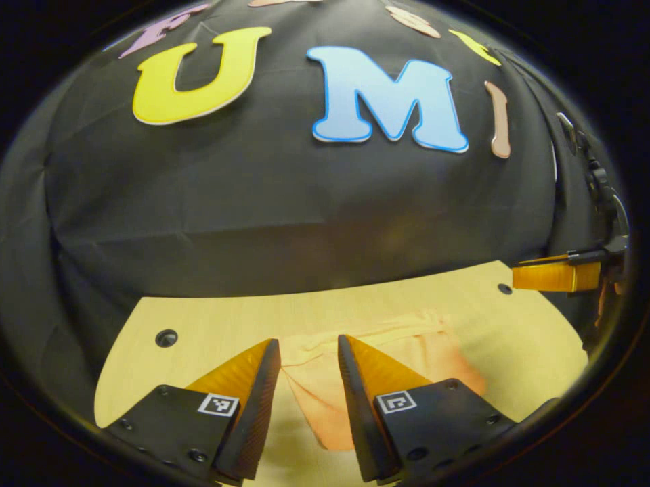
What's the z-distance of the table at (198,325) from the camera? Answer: roughly 380 millimetres
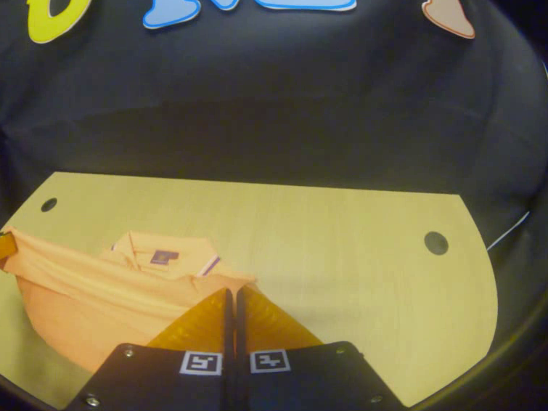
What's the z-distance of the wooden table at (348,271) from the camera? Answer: roughly 316 millimetres
